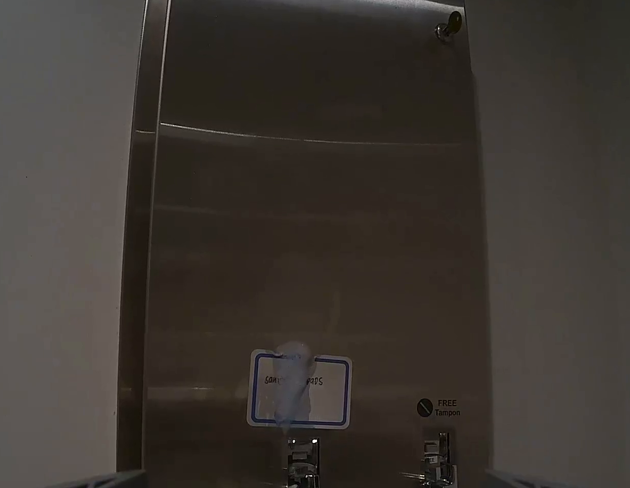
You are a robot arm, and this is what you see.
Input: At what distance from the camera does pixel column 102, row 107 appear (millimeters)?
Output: That's 452 millimeters.
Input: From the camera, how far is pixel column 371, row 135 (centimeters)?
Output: 47.2 centimeters.
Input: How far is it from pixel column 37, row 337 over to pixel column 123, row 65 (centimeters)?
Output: It's about 25.7 centimeters.
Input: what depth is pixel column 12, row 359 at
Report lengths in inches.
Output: About 14.6 inches from the camera.
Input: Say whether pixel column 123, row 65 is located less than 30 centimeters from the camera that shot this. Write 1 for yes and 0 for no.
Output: 0
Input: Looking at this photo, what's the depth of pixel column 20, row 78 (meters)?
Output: About 0.436 meters from the camera.
